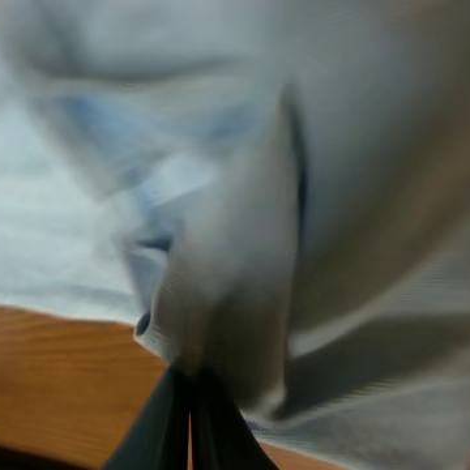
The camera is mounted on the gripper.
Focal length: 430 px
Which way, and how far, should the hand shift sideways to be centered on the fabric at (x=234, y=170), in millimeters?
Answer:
Right: 14 mm.
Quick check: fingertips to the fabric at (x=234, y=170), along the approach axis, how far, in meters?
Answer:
Approximately 0.054 m.
